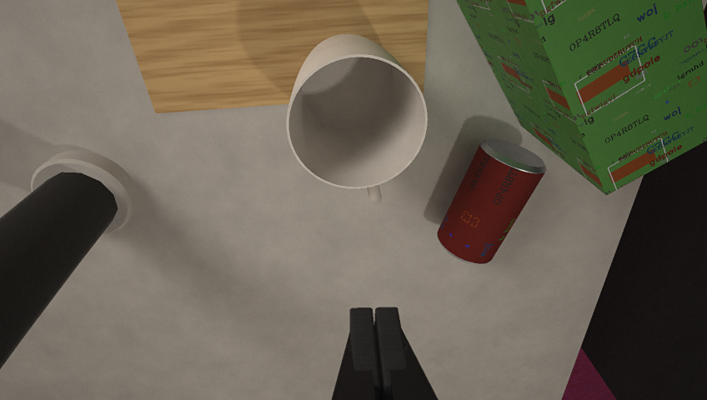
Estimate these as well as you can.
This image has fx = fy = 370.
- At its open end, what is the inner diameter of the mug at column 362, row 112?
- 93 mm
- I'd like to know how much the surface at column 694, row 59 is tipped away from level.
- 0 degrees
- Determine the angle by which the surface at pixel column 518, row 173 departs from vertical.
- 78 degrees
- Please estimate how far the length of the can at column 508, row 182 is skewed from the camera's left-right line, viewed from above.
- 75 degrees
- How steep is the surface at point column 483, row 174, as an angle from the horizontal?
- 62 degrees
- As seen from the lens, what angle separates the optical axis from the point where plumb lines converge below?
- 33 degrees
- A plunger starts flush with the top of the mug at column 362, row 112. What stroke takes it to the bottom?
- 102 mm
